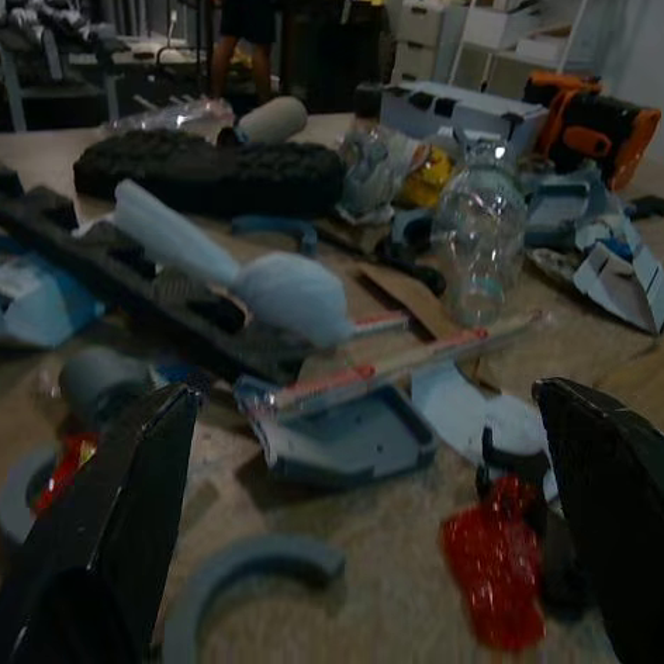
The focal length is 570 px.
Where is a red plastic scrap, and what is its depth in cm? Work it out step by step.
Location: (490, 576)
Edges: (451, 571), (540, 561)
Size in pixels = √((540 − 451)² + (571 − 561)²) = 90 px
Physical size ≈ 3.2 cm
Distance = focal length × physical size / size in pixels = 570 × 3.2 / 90 = 20.3 cm
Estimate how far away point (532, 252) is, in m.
0.407
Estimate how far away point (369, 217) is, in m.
0.421
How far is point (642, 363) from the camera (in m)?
0.304
